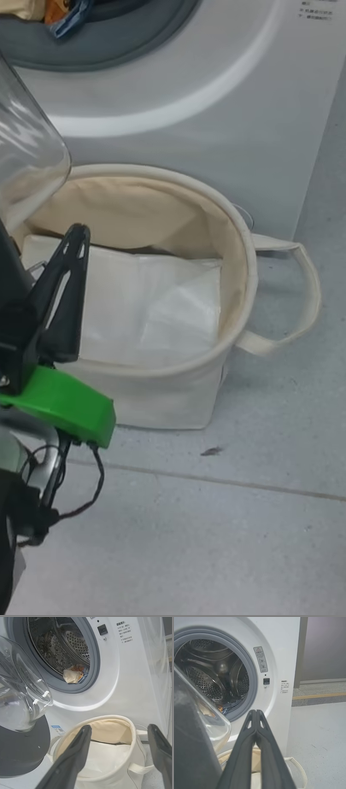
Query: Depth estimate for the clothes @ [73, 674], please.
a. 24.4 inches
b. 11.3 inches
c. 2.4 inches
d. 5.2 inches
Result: a. 24.4 inches
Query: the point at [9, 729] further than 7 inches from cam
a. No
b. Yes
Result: b. Yes
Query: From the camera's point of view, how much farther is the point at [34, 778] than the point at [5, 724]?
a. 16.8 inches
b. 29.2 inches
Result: a. 16.8 inches
